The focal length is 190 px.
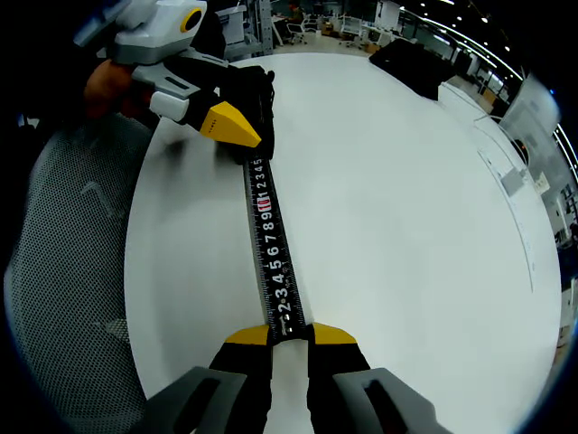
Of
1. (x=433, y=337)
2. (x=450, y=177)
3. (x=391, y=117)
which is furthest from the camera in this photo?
(x=391, y=117)

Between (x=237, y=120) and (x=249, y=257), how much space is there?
111 millimetres

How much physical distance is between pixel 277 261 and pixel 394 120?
25.2cm

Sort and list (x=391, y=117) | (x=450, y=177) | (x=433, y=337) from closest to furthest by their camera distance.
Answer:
(x=433, y=337) → (x=450, y=177) → (x=391, y=117)

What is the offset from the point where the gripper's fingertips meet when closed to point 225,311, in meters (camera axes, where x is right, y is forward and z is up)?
(-0.053, 0.002, 0.001)

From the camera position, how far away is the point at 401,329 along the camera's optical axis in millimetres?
118

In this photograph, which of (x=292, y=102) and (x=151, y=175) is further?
(x=292, y=102)

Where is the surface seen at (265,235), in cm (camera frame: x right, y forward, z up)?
(-1.7, 13.0, -0.4)

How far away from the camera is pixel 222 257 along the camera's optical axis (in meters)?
0.144

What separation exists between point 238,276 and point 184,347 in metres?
0.079

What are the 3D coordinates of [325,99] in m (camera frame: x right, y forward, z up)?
(0.052, 0.241, 0.197)

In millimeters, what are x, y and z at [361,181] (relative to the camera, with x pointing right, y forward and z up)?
(66, 168, 45)

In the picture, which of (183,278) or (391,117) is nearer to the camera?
(183,278)

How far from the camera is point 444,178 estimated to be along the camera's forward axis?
0.573 feet

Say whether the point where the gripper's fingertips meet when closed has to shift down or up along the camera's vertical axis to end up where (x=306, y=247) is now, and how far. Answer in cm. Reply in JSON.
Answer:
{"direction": "up", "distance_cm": 4.8}

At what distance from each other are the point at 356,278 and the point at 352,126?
0.606 feet

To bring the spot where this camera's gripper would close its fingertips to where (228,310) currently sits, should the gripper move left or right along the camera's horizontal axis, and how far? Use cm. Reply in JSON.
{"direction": "left", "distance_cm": 5.1}

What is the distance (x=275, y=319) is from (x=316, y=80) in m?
0.380

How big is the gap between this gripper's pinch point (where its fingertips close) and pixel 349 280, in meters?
0.047

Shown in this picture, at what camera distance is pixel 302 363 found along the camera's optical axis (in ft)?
0.368

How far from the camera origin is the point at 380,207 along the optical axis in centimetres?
15.7

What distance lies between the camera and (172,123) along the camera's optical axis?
0.803 feet

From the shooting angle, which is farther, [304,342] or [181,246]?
[181,246]

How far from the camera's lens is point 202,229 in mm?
155

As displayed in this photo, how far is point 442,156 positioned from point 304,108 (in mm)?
205

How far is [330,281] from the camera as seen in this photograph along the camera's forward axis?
13.4 centimetres

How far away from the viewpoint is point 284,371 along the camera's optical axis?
0.360 ft
